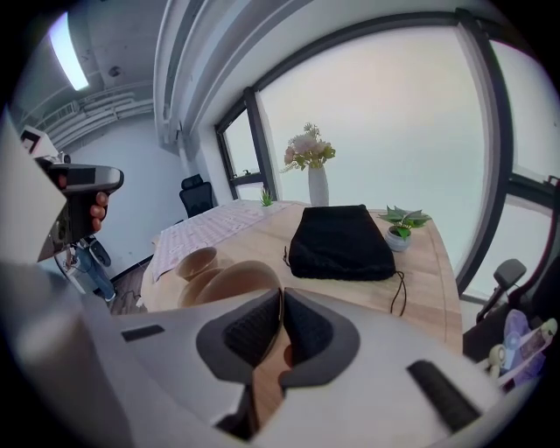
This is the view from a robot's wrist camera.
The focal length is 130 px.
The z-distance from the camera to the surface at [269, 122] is 106 centimeters.
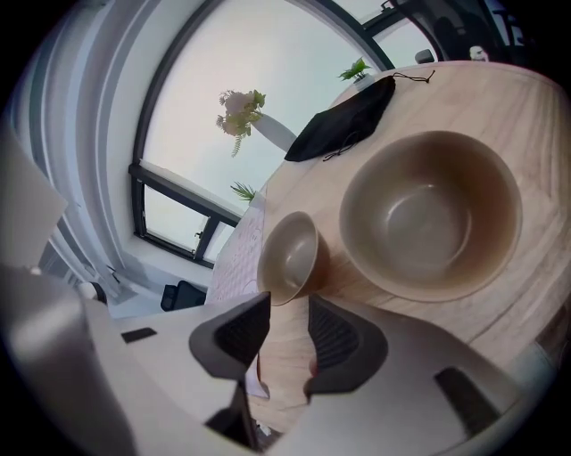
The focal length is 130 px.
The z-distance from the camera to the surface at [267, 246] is 20 centimeters.
